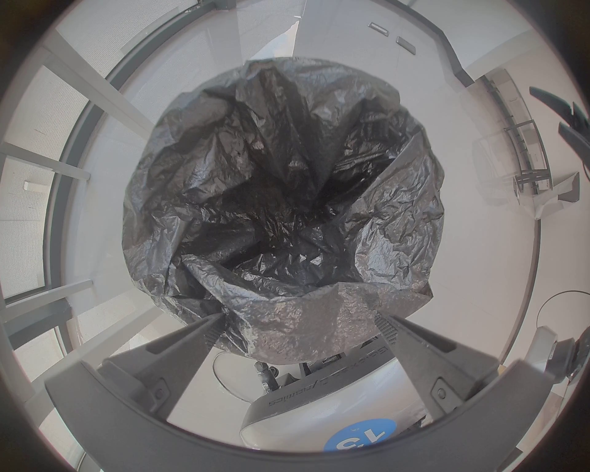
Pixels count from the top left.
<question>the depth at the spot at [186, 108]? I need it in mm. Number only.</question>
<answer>77</answer>
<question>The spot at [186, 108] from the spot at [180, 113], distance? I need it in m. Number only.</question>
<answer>0.005</answer>
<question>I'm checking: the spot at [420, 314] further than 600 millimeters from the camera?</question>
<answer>no</answer>
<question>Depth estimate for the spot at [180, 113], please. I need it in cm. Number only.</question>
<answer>7.7</answer>
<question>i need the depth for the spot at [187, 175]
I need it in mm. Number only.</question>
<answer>99</answer>
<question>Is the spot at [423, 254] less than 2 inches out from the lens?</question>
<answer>no</answer>
